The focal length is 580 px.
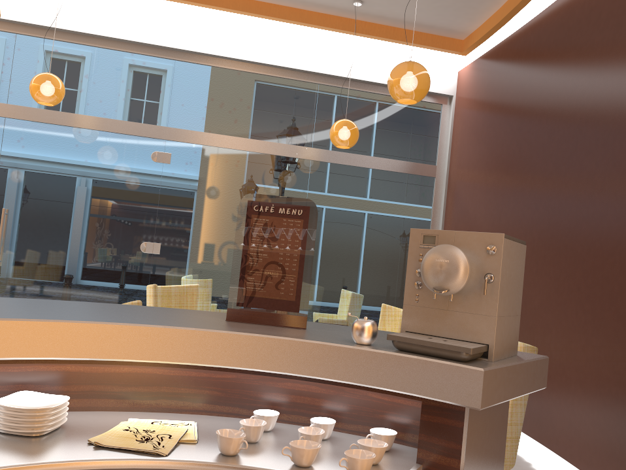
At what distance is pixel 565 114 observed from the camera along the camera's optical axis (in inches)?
184

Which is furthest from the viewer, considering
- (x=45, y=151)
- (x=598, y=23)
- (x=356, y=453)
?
(x=45, y=151)

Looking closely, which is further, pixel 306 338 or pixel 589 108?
pixel 589 108

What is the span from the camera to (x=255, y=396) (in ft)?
5.77

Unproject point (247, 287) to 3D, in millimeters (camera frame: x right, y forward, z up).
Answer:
(-210, 1856, -169)

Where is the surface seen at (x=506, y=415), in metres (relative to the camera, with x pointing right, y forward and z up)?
(0.59, 1.76, -0.55)

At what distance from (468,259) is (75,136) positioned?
5631mm

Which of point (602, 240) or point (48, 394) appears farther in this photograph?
point (602, 240)

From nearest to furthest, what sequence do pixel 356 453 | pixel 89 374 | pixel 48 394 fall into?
1. pixel 356 453
2. pixel 48 394
3. pixel 89 374

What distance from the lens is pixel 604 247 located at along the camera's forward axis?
3928 millimetres

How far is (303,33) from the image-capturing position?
6.53 m

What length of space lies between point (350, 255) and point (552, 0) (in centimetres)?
330

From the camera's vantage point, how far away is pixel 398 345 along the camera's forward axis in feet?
5.06

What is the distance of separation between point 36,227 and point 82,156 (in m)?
0.89

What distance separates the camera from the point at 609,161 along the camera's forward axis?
13.1 feet

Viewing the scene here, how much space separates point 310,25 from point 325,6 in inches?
10.2

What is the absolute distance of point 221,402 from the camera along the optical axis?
176 cm

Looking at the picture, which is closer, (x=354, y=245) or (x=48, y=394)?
(x=48, y=394)

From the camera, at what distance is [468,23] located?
240 inches

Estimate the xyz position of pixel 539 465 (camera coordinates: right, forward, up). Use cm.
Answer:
(167, 427, -170)

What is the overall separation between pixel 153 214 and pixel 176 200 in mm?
291

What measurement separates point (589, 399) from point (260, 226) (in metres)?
3.11

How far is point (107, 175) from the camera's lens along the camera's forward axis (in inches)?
246
